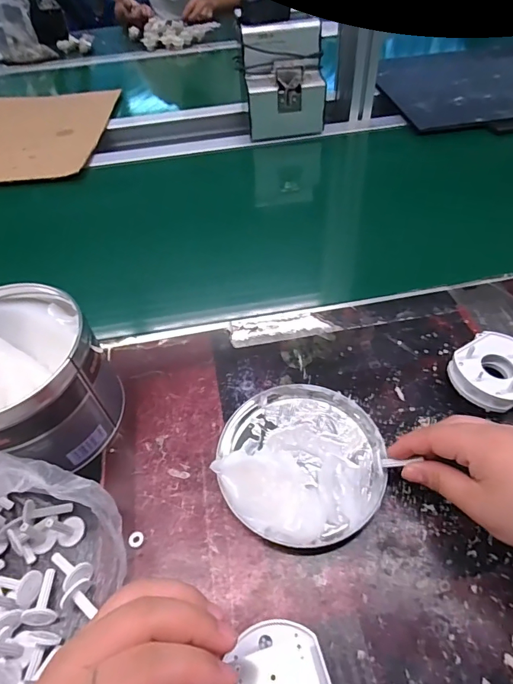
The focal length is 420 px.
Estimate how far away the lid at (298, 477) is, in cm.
32.6
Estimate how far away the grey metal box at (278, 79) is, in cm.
69.0
